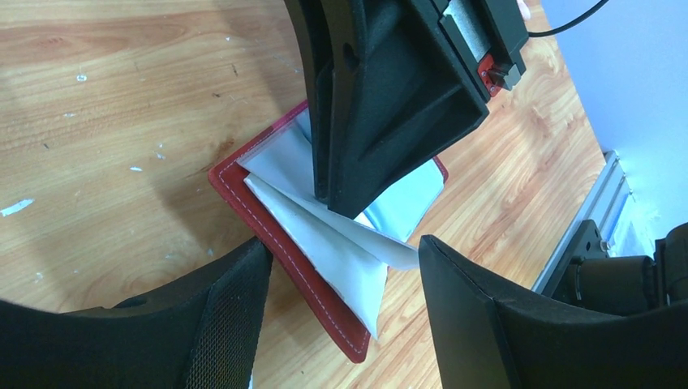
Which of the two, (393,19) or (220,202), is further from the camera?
(220,202)

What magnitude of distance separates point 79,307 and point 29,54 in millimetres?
95

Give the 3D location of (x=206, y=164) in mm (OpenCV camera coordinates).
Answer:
(-65, -15, 159)

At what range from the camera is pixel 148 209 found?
141 millimetres

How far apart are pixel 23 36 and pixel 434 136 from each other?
0.529 ft

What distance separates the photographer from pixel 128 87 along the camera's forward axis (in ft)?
0.48

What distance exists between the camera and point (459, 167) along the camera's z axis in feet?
0.92

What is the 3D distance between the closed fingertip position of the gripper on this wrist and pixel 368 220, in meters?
0.04

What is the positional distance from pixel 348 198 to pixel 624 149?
1.901ft

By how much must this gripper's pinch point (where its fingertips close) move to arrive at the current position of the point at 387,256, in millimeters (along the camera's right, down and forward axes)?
(19, 10, 22)

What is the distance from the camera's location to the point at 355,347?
150 millimetres

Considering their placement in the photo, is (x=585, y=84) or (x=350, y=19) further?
(x=585, y=84)

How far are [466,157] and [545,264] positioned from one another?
0.14 metres

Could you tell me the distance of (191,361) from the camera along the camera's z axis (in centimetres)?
7.1

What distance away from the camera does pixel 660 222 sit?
0.55 m

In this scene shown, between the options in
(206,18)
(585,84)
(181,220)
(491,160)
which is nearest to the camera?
(181,220)

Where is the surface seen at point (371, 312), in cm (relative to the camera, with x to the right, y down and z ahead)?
(0.9, 5.1, 15.7)

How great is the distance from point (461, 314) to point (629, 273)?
29.9cm

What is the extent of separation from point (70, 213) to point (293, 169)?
0.09 m

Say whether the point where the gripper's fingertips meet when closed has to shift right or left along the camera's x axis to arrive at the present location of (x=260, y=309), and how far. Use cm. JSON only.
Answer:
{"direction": "left", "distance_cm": 3.1}

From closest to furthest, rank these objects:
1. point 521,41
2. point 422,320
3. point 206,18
1. point 521,41
2. point 206,18
3. point 422,320

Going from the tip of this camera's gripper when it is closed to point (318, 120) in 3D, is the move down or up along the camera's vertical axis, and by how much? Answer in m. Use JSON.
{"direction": "up", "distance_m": 0.051}

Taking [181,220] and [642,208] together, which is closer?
[181,220]

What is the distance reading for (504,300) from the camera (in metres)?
0.08

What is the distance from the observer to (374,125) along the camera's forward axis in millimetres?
134

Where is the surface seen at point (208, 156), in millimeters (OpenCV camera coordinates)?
(-65, -19, 161)

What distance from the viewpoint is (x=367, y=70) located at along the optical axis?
116 millimetres
